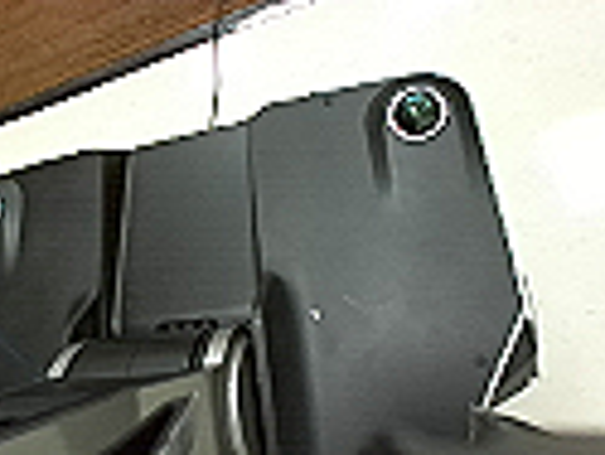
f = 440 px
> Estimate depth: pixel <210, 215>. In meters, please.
0.496 m
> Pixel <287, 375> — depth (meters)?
0.405 m
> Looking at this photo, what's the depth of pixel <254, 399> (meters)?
0.374 m
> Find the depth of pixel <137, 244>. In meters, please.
0.513 m
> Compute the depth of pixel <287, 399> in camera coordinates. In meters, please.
0.400 m
